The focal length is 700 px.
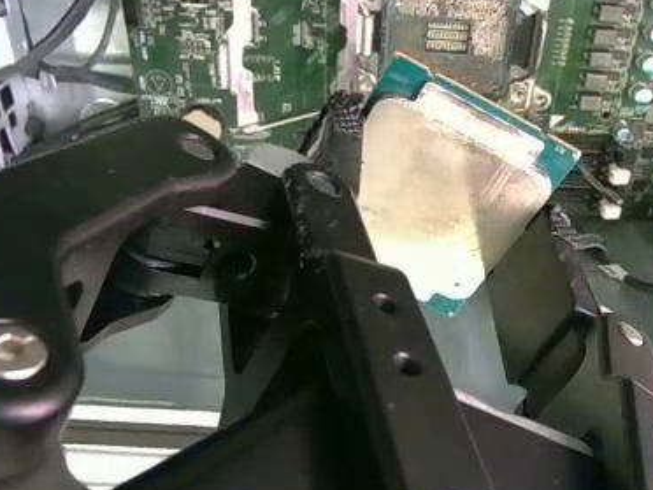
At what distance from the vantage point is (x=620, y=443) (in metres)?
0.09

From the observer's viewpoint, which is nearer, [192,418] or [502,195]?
[502,195]

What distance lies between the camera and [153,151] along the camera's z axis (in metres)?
0.10

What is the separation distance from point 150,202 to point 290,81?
244mm

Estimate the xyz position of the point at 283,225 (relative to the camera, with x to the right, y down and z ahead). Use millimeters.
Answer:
(-6, -3, 109)

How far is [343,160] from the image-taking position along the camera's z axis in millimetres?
129

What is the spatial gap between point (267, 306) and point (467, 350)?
18.1cm

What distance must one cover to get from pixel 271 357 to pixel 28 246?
36mm

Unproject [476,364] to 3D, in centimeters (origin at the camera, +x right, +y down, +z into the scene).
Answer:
(5.9, 4.7, 27.0)

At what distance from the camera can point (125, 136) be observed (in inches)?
3.93

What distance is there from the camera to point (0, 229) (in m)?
0.08

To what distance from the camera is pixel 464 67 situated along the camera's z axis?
308 mm

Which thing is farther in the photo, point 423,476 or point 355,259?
point 355,259

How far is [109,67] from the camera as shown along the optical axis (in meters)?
0.35

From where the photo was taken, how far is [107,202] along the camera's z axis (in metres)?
0.09

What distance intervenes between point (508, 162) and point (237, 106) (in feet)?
0.67

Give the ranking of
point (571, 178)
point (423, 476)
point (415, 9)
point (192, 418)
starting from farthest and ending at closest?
point (571, 178) > point (415, 9) > point (192, 418) > point (423, 476)

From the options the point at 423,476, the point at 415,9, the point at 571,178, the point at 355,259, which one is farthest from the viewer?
the point at 571,178

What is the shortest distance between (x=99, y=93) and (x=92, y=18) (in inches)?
1.56

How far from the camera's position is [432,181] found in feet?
0.47

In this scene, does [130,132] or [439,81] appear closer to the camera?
[130,132]

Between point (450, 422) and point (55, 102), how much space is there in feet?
1.11

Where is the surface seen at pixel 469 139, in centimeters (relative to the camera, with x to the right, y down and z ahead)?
(2.9, -2.1, 13.7)
